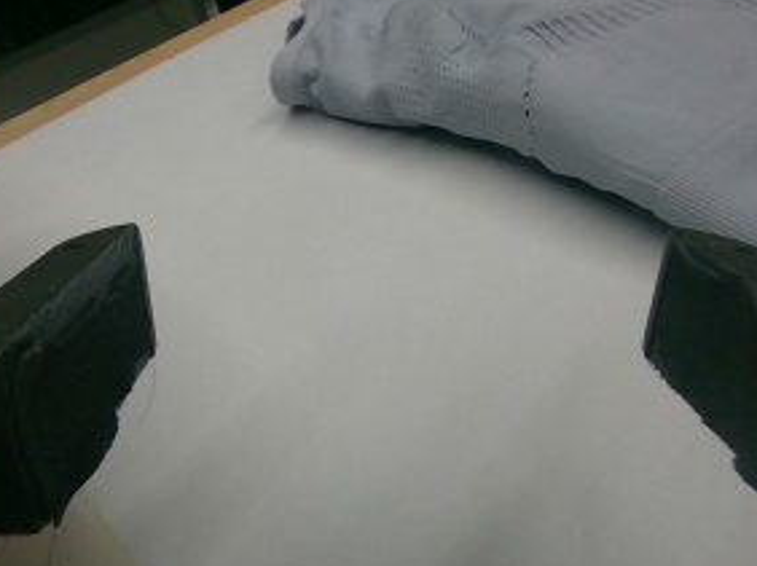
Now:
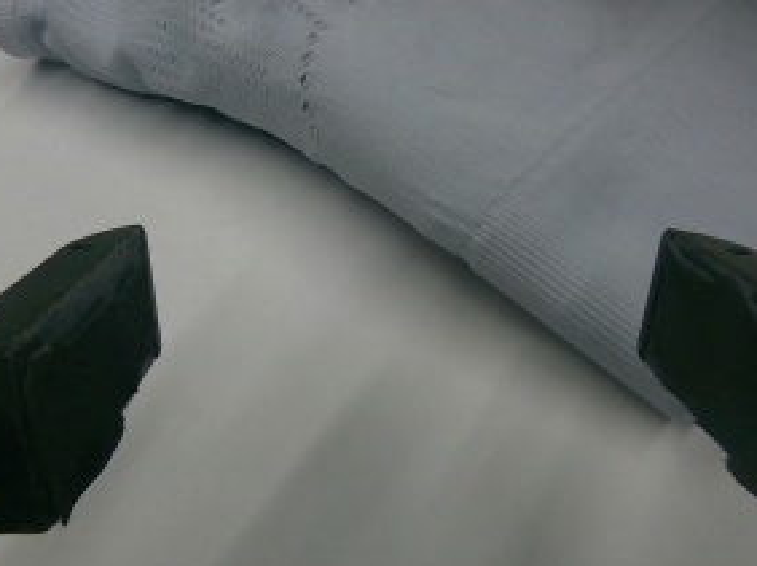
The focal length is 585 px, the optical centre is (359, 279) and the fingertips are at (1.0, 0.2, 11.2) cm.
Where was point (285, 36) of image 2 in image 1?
[511, 69]
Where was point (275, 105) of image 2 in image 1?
[501, 116]
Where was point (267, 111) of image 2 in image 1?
[493, 121]
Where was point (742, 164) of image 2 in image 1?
out of view
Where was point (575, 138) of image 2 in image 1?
[731, 126]
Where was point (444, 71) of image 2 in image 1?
[627, 87]
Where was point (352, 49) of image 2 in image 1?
[561, 75]
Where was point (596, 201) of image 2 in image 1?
[750, 166]
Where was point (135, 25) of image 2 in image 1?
[391, 72]
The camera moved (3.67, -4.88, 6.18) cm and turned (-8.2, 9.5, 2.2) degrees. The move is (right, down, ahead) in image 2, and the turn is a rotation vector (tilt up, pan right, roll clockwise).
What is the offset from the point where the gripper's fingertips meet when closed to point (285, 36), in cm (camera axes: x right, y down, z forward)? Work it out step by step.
Same point in image 1: (511, 69)
Lens distortion: small
Without the rotation = (511, 69) rotated by (8.2, -9.5, -2.2) degrees = (407, -28)
Parallax in x = 407 - 285 = 122 px
Pixels from centre = 407 - 359 = 48 px
Depth = (focal length * move right - pixels from centre * move ahead) / parallax = (585 * 3.67 - 48 * 6.18) / 122 = (2146.95 - 296.64) / 122 = 1850.31 / 122 = 15.2 cm
Right of the camera = (x - centre x) * depth / focal length = (285 - 359) * 15.2 / 585 = -1.9 cm
Down from the camera = (y - centre y) * depth / focal length = (36 - 279) * 15.2 / 585 = -6.3 cm
From the fingertips = (right, down, depth) - fingertips = (-1.9, -6.3, 15.2) - (1.0, 0.2, 11.2) = (-2.9, -6.5, 4.0) cm
Between the fingers? no
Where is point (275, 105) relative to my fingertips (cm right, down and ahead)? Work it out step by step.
Same point in image 1: (501, 116)
Lens distortion: small
Without the rotation = (501, 116) rotated by (8.2, -9.5, -2.2) degrees = (398, 23)
Parallax in x = 398 - 275 = 123 px
Pixels from centre = 398 - 359 = 39 px
Depth = (focal length * move right - pixels from centre * move ahead) / parallax = (585 * 3.67 - 39 * 6.18) / 123 = (2146.95 - 241.02) / 123 = 1905.93 / 123 = 15.5 cm
Right of the camera = (x - centre x) * depth / focal length = (275 - 359) * 15.5 / 585 = -2.2 cm
Down from the camera = (y - centre y) * depth / focal length = (105 - 279) * 15.5 / 585 = -4.6 cm
From the fingertips = (right, down, depth) - fingertips = (-2.2, -4.6, 15.5) - (1.0, 0.2, 11.2) = (-3.2, -4.8, 4.3) cm
Between the fingers? no
